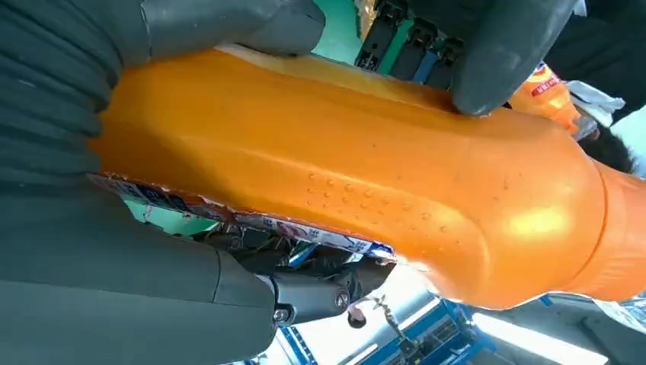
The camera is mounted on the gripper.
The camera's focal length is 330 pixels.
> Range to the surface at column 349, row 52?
444 millimeters.
